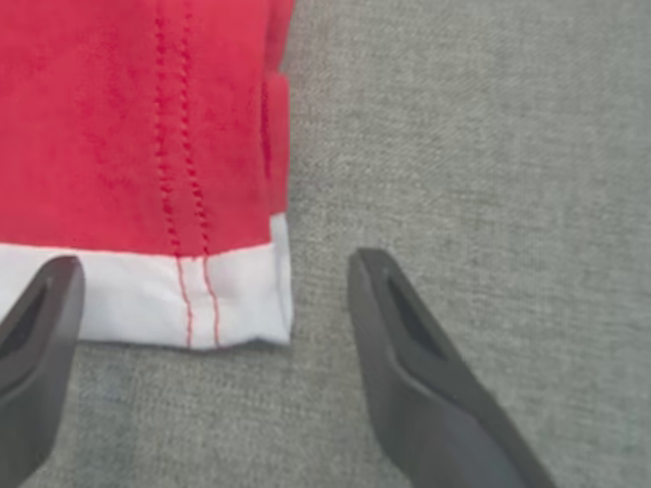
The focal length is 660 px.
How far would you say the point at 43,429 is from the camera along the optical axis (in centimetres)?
8.2

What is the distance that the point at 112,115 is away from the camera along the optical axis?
0.367 ft

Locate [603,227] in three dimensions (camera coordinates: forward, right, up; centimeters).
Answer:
(11.6, 4.4, 0.3)

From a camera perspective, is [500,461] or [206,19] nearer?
[500,461]

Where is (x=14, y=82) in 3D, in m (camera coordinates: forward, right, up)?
(0.118, -0.060, 0.031)

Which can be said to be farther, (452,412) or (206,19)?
(206,19)

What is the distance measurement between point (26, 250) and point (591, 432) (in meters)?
0.095

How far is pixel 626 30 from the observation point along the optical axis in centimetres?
13.1

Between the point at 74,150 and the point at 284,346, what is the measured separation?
5.1 centimetres

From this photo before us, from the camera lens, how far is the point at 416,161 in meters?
0.121

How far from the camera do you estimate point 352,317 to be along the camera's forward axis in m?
0.104

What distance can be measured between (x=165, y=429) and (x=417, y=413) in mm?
44

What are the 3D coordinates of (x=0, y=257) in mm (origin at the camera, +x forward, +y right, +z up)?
(111, -59, -3)

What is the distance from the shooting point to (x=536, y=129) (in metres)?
0.123

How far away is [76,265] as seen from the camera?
98 millimetres

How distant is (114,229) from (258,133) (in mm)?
30

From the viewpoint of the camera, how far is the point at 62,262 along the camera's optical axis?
97 millimetres

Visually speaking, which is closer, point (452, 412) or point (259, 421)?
point (452, 412)

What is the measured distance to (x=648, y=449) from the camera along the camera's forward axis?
0.104m
